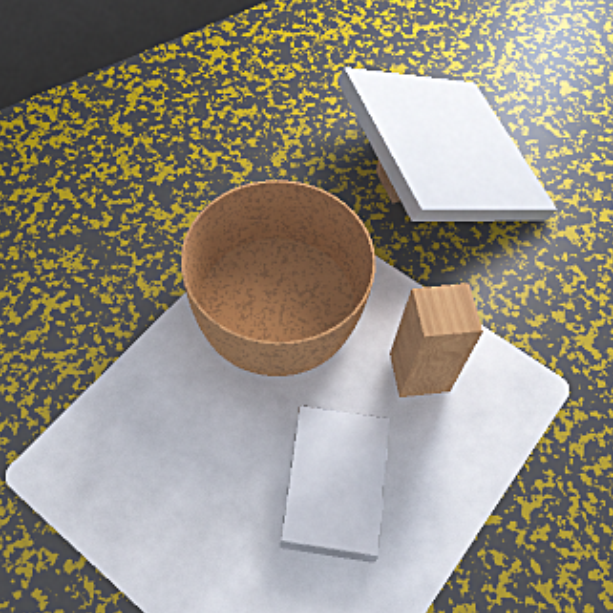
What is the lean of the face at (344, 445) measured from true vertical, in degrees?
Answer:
around 90°
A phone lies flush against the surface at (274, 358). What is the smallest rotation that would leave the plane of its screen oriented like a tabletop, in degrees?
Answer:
around 86°
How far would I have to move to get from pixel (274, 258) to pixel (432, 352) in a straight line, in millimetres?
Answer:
around 196 mm
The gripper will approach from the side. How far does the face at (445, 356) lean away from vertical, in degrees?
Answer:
around 0°
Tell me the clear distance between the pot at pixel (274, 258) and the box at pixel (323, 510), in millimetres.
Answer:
around 32 mm
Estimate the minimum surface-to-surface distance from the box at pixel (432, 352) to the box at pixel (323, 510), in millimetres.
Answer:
around 31 mm
